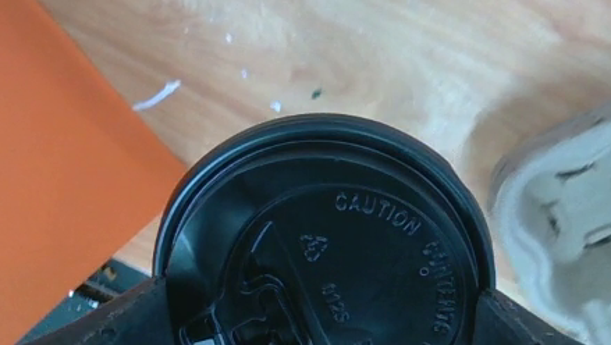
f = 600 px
measured depth of point (x=128, y=263) ... 40 centimeters
depth of point (x=330, y=116) ... 14 centimeters
point (x=422, y=152) depth value ... 14 centimeters
point (x=497, y=35) z distance from camera ... 34 centimeters
lens-to-point (x=382, y=29) distance ... 34 centimeters
